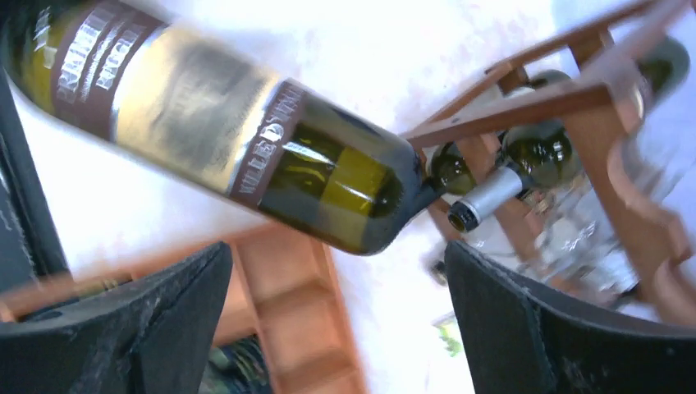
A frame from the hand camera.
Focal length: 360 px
As seen in the photo, from the brown label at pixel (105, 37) the gripper is off to the right.
For the bottle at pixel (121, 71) to line up with the gripper, a person would need to move it in this view to the right.
